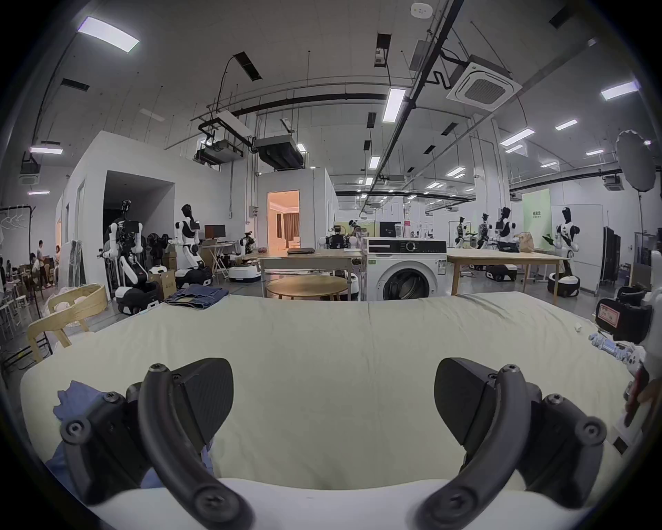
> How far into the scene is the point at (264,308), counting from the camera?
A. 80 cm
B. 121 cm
A. 80 cm
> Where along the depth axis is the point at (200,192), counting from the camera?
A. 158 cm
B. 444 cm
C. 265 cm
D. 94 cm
B. 444 cm
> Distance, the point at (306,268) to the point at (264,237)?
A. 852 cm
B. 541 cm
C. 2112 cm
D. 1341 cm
B. 541 cm
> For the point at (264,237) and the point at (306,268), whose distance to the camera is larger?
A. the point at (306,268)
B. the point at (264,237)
B. the point at (264,237)
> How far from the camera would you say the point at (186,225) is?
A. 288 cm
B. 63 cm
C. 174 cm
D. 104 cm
A. 288 cm
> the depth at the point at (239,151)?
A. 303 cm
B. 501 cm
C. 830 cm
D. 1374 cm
B. 501 cm
